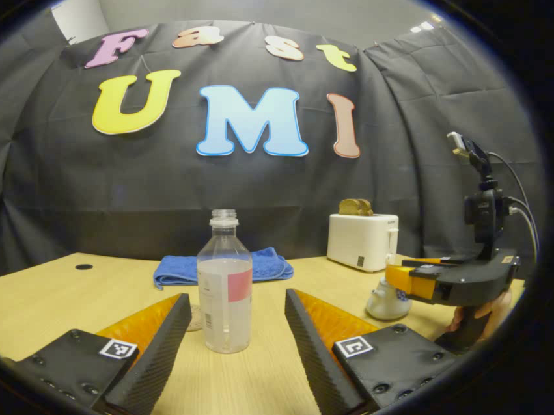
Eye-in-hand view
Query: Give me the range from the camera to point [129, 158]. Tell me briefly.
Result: About 52 centimetres.
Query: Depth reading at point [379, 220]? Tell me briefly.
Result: Somewhere near 50 centimetres.
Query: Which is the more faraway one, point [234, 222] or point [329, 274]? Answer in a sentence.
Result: The farther one is point [329, 274].
